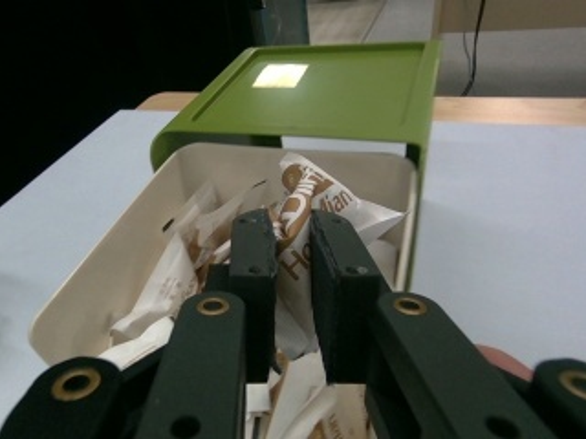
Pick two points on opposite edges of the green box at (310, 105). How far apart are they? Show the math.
Physical size ≈ 13.8 cm
Opposite edges: (190, 102), (430, 108)
Size in the image = √((430 - 190)² + (108 - 102)²) = 240 px
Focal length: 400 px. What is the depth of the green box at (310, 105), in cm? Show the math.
Depth = focal length × physical size / size in the image = 400 × 13.8 / 240 = 23.0 cm
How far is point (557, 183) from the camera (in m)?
0.312
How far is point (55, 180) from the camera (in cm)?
46.9
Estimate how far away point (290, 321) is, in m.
0.100
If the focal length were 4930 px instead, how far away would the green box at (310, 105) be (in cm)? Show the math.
Depth = focal length × physical size / size in the image = 4930 × 13.8 / 240 = 283.5 cm
